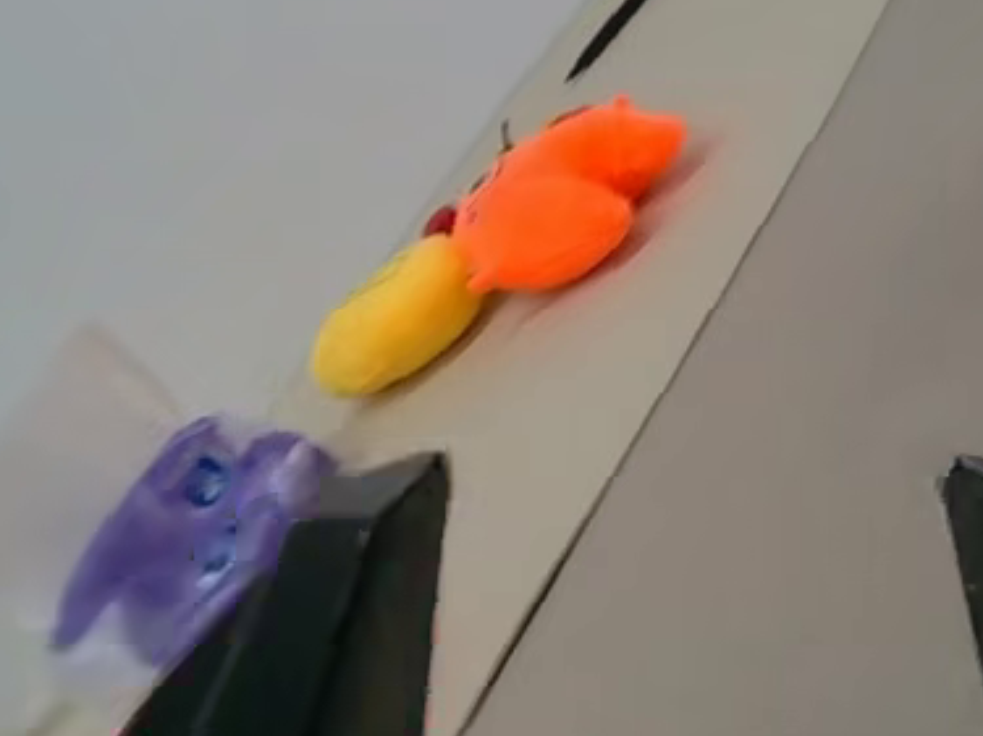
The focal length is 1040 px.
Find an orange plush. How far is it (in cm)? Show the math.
Pixel: (551, 210)
Edges: (473, 289), (649, 113)
Size in pixels = √((649 − 473)² + (289 − 113)²) = 249 px
Real size ≈ 10.6 cm
Depth = focal length × real size ÷ size in pixels = 1040 × 10.6 ÷ 249 = 44.3 cm
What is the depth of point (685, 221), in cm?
39.7
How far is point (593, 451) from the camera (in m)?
0.324
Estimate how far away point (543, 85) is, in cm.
72.6
